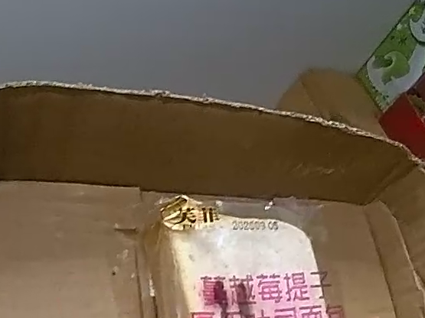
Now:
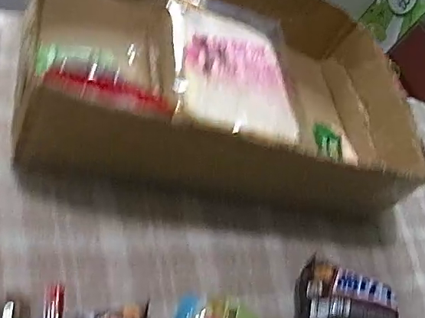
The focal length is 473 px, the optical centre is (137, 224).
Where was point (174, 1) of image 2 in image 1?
[174, 218]
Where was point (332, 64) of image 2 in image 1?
[381, 210]
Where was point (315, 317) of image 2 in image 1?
out of view
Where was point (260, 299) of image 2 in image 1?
out of view
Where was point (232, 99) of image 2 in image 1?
out of view
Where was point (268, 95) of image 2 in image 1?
out of view
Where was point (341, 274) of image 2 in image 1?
out of view
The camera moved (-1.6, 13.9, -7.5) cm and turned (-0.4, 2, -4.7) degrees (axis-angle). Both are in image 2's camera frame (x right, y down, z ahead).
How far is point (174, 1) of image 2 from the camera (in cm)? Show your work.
In image 1: (174, 218)
Lens distortion: too large to triangulate
Estimated depth ≈ 27.7 cm
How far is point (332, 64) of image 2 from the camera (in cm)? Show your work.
In image 1: (381, 210)
Lens distortion: too large to triangulate
Estimated depth ≈ 36.3 cm
